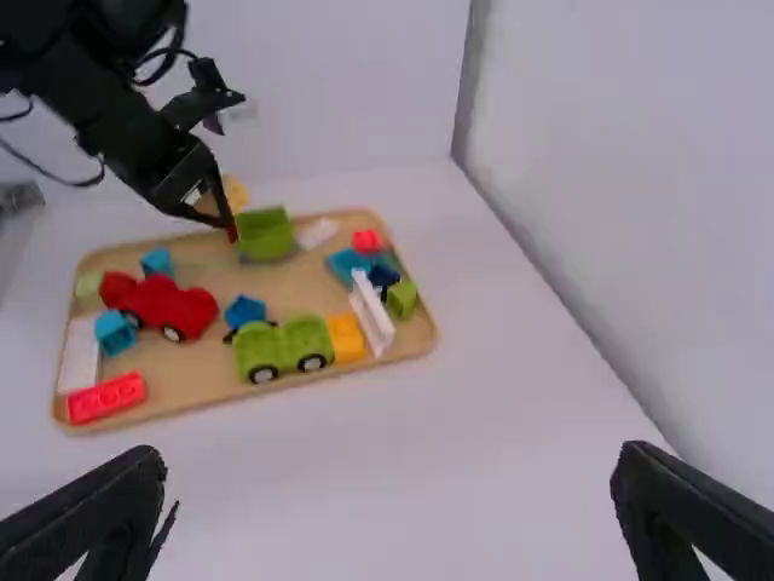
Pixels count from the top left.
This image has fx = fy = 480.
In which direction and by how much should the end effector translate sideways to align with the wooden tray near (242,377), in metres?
Left by 0.142 metres
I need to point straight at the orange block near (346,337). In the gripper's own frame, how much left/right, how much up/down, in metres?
Left by 0.046 metres, down by 0.181 metres
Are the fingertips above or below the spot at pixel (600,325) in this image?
Below
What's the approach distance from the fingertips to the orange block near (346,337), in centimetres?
About 35.6 centimetres
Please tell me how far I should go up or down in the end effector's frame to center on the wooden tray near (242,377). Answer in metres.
Down by 0.196 metres
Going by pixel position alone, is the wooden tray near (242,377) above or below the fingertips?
Above
